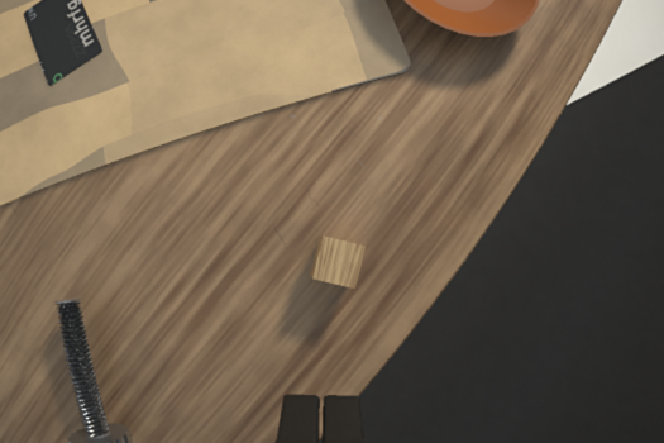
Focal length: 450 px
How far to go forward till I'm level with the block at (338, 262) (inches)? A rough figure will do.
7 inches.

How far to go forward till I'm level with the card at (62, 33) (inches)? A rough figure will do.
9 inches.

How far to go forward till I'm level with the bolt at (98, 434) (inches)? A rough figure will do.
5 inches.

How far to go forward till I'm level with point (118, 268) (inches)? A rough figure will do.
7 inches.

